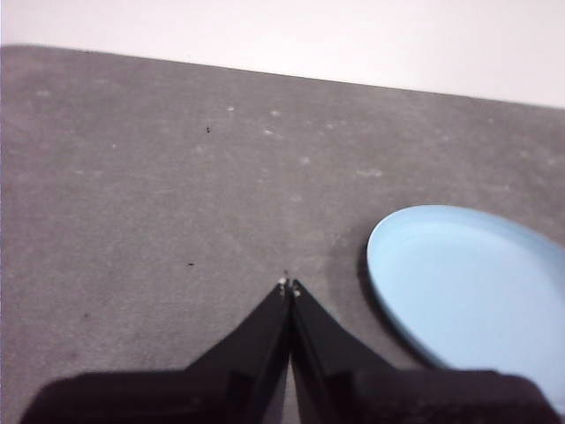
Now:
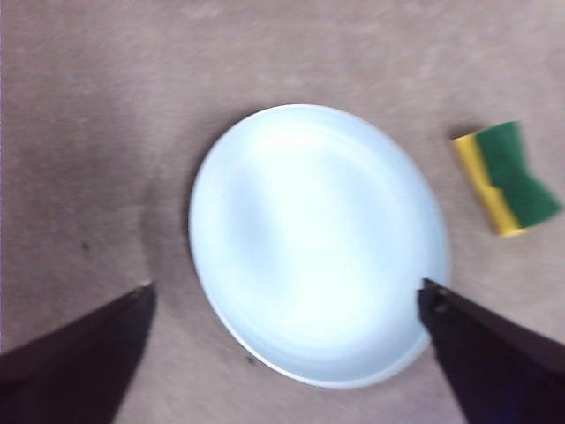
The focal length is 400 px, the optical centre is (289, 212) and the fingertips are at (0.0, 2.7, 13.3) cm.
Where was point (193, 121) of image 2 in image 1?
[365, 220]
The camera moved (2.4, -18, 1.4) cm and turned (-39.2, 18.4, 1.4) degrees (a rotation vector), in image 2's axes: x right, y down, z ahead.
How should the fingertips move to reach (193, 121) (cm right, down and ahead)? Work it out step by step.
In image 1: (365, 220)
Lens distortion: small
Without the rotation = (365, 220) rotated by (39.2, -18.4, -1.4) degrees = (228, -103)
Disparity in y = -103 - 121 = -224 px
Pixels from centre = -103 - 212 = -315 px
Depth = (focal length · move down - pixels from centre · move ahead) / disparity = (400 · (-18) - (-315) · 1.4) / (-224) = (-7200 - (-441)) / (-224) = -6759 / (-224) = 30.2 cm
Right of the camera = (x - centre x) · depth / focal length = (193 - 289) · 30.2 / 400 = -7.2 cm
Down from the camera = (y - centre y) · depth / focal length = (121 - 212) · 30.2 / 400 = -6.9 cm
Offset = (right, down, depth) - fingertips = (-7.2, -6.9, 30.2) - (0.0, 2.7, 13.3) = (-7.2, -9.6, 16.9) cm
Is that point where the fingertips would close? no
